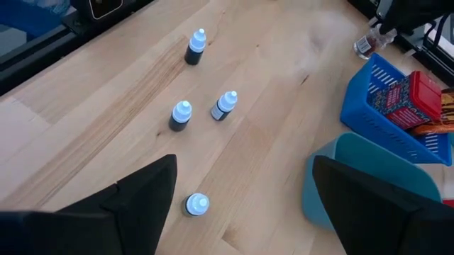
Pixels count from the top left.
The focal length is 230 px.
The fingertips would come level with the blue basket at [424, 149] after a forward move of 167 mm.
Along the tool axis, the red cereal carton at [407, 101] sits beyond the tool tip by 182 mm.
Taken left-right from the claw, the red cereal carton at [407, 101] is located 215 mm to the right.
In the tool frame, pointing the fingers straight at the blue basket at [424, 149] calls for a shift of 243 mm to the right and 74 mm down.
